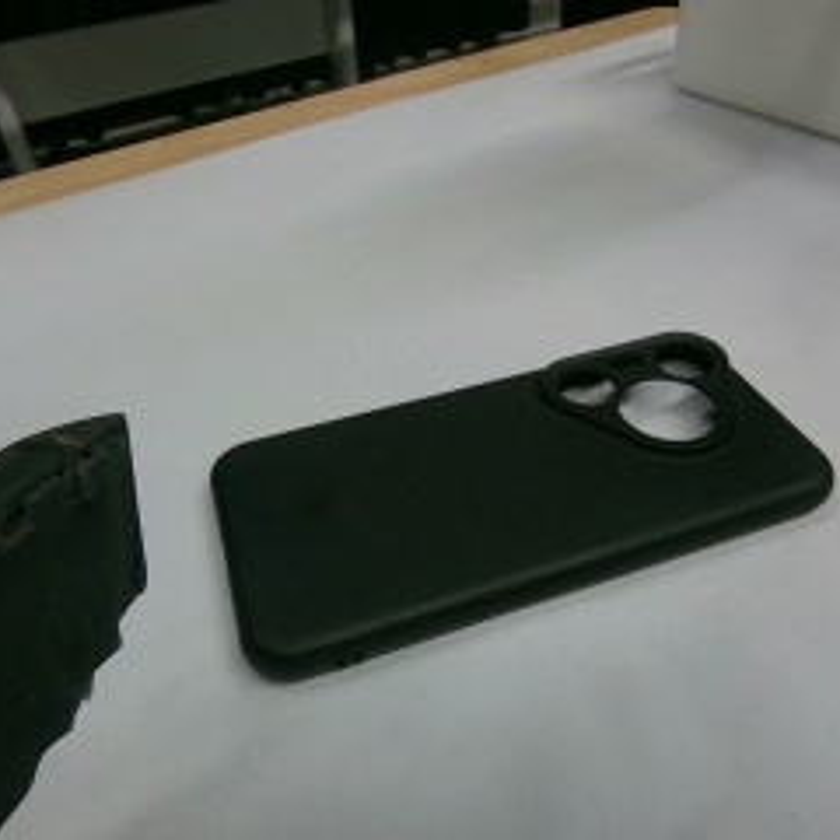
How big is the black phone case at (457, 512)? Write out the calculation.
Real span ≈ 16.0 cm
Opposite edges: (230, 572), (788, 425)
Span in the image = √((788 − 230)² + (572 − 425)²) = 577 px
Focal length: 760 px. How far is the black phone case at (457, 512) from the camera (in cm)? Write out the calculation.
Depth = focal length × real span ÷ span in the image = 760 × 16.0 ÷ 577 = 21.1 cm
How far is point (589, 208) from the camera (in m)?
0.348
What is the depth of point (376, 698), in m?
0.168
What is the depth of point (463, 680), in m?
0.171
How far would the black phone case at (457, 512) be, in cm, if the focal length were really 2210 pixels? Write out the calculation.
Depth = focal length × real span ÷ span in the image = 2210 × 16.0 ÷ 577 = 61.3 cm
